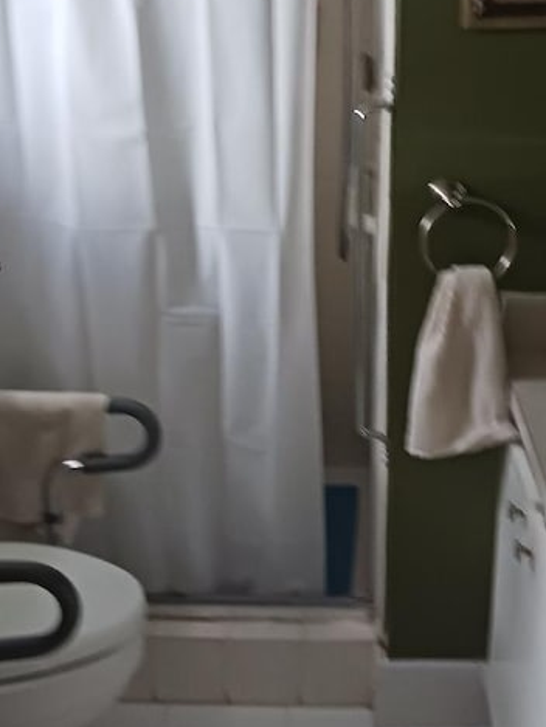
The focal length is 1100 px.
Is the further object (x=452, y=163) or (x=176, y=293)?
(x=176, y=293)

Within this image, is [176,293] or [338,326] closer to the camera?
[176,293]

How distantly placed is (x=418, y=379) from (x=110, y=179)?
26.6 inches

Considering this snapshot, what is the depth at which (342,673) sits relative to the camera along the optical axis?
86.6 inches

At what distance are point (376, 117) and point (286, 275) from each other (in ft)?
1.16

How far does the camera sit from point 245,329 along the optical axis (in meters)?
2.11

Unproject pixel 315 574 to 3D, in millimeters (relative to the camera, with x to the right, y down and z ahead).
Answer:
(88, 431, 2306)

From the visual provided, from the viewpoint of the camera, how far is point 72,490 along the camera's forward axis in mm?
2063

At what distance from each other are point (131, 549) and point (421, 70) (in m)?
1.16

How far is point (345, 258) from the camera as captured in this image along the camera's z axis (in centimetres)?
226

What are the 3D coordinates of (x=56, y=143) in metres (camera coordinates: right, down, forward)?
(-0.39, -0.40, 1.99)

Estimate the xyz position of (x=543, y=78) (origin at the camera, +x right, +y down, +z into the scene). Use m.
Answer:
(0.43, -0.45, 1.69)

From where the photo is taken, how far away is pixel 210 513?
2.27m

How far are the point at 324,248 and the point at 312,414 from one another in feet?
1.21

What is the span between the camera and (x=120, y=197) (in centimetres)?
201

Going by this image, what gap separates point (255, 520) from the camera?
2.27 meters

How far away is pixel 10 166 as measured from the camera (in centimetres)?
202

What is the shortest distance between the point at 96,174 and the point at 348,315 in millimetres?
744

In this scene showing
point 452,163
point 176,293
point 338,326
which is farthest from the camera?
point 338,326

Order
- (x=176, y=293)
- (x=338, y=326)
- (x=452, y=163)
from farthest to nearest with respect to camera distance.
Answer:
1. (x=338, y=326)
2. (x=176, y=293)
3. (x=452, y=163)

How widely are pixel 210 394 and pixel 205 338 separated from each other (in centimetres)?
12

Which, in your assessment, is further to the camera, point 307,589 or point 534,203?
point 307,589

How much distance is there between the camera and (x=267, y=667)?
7.25ft
